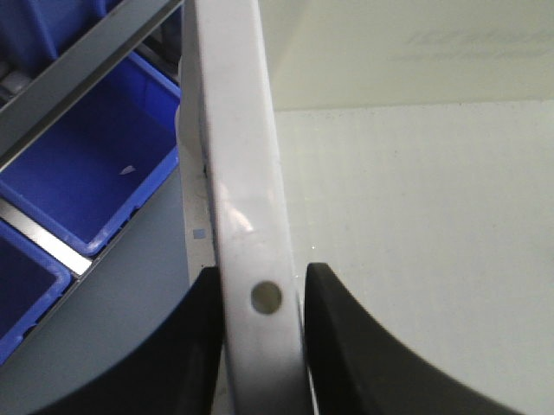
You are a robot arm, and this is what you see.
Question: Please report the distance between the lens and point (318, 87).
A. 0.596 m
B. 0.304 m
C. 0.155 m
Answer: B.

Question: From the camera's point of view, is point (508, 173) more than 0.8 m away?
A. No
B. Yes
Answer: A.

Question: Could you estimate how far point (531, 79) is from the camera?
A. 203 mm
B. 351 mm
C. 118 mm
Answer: B.

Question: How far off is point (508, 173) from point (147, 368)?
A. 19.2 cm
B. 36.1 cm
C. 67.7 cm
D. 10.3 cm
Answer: B.

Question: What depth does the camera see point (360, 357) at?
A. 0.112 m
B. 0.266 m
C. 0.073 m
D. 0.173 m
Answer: C.

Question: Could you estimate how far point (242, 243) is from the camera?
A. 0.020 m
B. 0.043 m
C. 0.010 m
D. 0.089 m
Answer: D.

